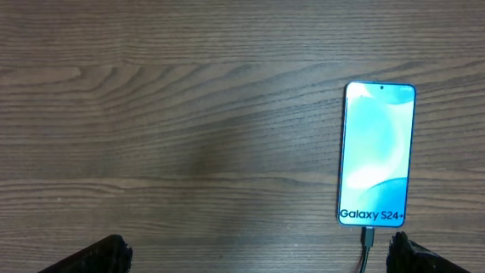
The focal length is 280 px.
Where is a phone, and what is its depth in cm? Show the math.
Position in the image: (379, 102)
Edges: (371, 226), (381, 82)
Size in pixels = √((381 - 371)² + (226 - 82)²) = 144 px
True size ≈ 15.7 cm
Distance = focal length · true size / size in pixels = 280 · 15.7 / 144 = 30.5 cm
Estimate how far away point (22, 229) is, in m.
0.312
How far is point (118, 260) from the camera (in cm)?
9.0
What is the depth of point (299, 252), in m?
0.317
